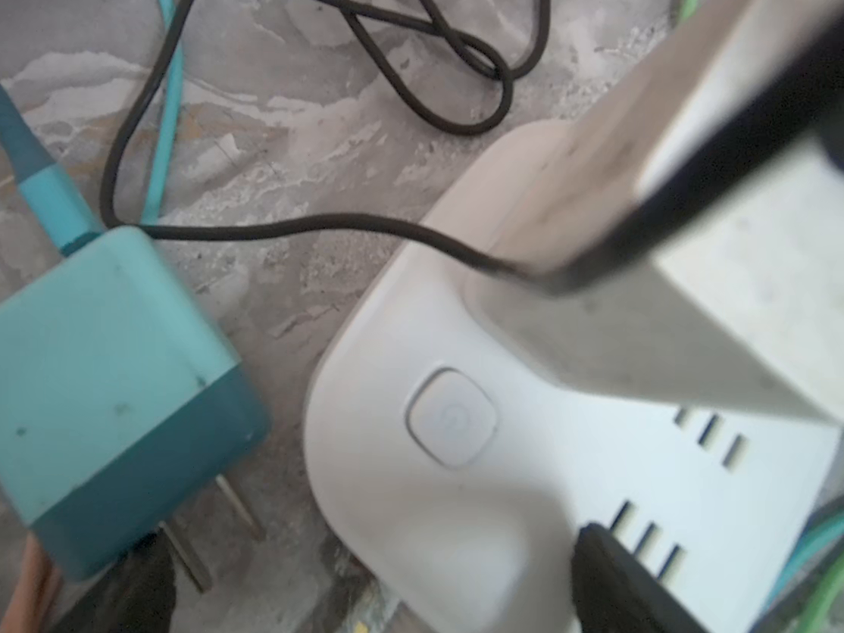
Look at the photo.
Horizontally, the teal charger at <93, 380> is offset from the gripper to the left.
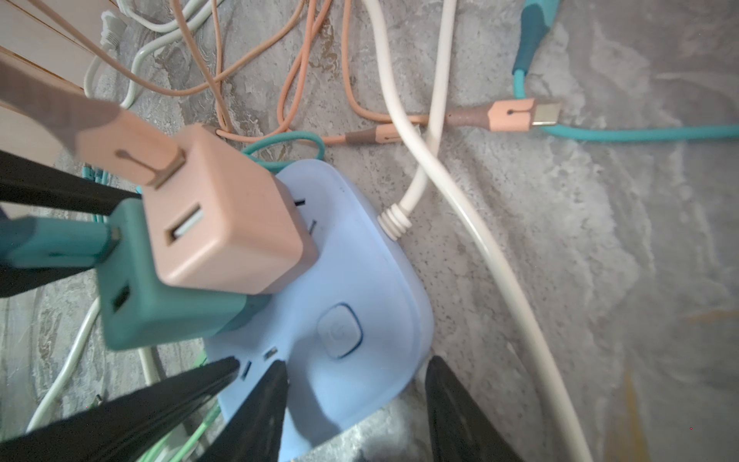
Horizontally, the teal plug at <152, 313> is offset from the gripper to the left.
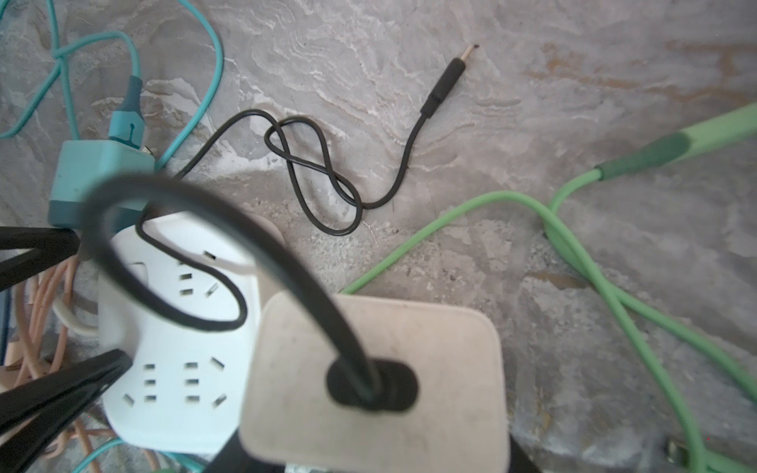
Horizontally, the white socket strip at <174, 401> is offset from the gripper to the left.
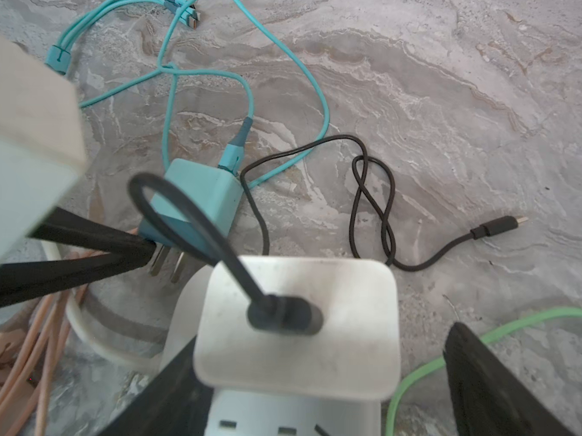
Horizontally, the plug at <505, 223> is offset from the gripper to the right.
